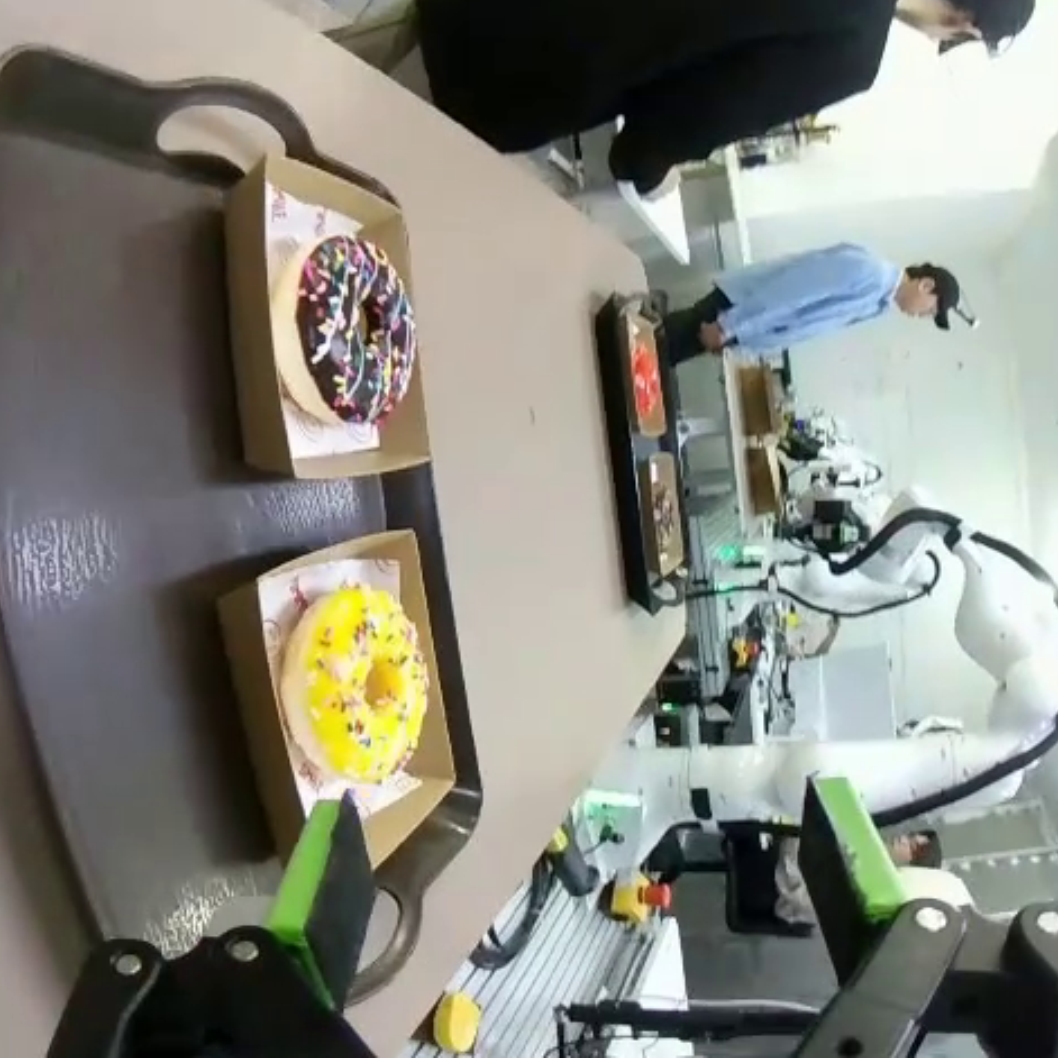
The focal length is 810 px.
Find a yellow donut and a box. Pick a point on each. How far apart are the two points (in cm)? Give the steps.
Yellow donut: pixel (356, 675), depth ≈ 34.0 cm
Box: pixel (259, 315), depth ≈ 30.6 cm
Difference across the image ≈ 15.6 cm
Depth difference = 34.0 - 30.6 = 3.4 cm
Straight-line distance = √(difference across the image² + depth difference²) = √(15.6² + 3.4²) = 16.0 cm
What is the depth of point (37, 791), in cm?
20.9
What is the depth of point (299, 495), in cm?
37.2
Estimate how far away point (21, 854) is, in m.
0.197
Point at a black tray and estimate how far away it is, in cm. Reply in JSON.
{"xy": [124, 508], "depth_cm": 26.3}
